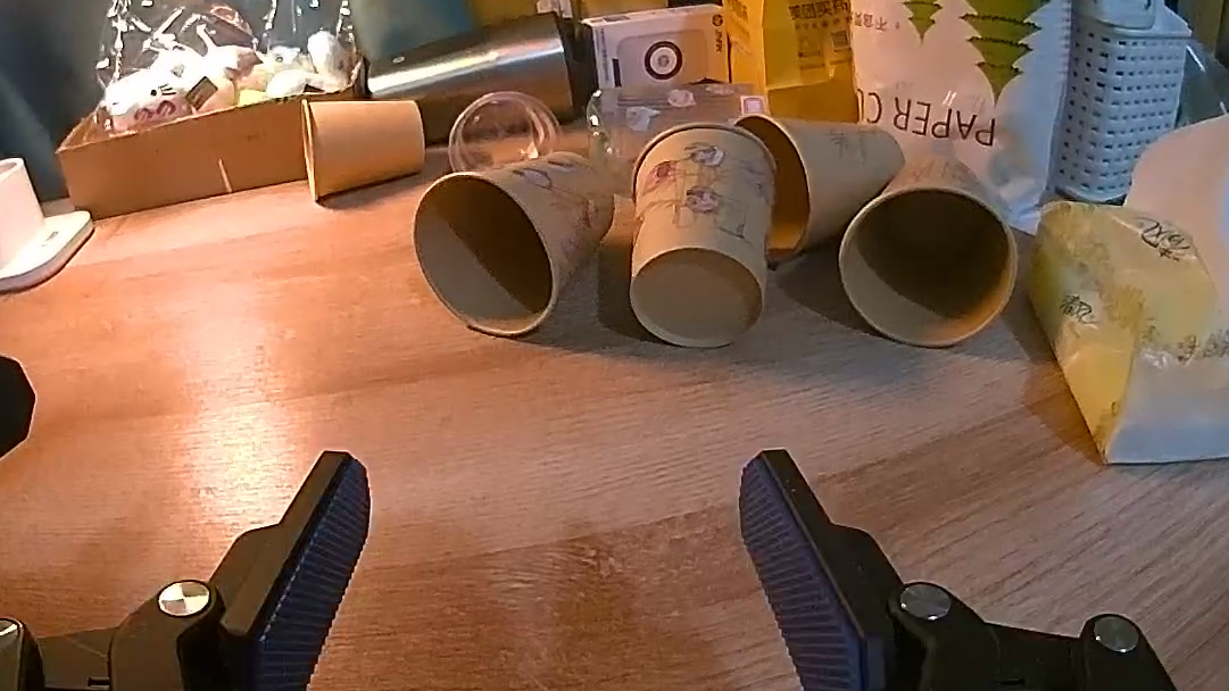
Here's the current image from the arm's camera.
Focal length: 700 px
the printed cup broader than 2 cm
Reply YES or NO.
YES
